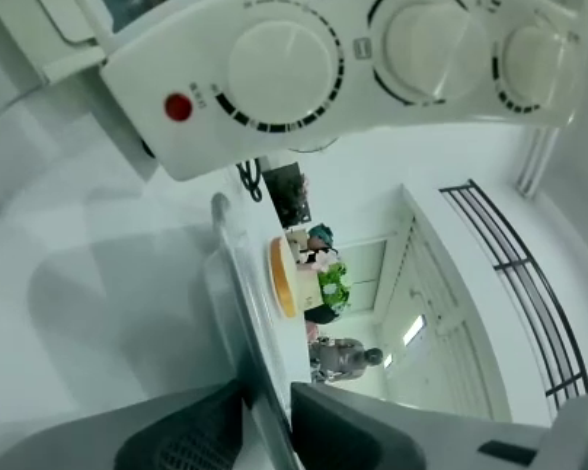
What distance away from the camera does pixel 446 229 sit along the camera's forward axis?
2.593 meters

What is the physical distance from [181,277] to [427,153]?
3.694m

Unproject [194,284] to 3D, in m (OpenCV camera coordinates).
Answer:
(-0.072, 0.034, 0.145)

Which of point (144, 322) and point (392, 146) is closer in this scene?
point (144, 322)

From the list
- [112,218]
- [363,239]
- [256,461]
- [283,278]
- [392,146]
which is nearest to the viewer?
[112,218]

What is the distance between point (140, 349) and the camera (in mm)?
79

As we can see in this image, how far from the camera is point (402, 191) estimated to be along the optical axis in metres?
3.398

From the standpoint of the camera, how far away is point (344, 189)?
3337mm

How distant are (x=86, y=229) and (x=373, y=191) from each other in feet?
11.918

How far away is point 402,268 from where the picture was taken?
4.521 metres

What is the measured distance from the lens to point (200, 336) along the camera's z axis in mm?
134

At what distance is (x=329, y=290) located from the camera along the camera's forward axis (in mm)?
565

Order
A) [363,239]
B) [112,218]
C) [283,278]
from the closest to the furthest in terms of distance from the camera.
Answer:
1. [112,218]
2. [283,278]
3. [363,239]

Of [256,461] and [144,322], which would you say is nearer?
[144,322]

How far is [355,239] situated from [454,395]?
3.040 meters

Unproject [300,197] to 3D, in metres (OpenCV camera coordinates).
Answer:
(0.074, -0.418, 2.468)

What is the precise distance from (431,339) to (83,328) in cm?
439.4

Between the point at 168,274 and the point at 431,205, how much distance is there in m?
3.449

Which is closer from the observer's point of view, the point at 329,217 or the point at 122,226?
the point at 122,226

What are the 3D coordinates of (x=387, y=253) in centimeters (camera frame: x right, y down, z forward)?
(194.2, 34.4, 446.3)

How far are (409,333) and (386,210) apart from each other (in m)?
2.217

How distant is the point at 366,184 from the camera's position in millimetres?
3295

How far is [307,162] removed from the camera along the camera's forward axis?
3000 mm
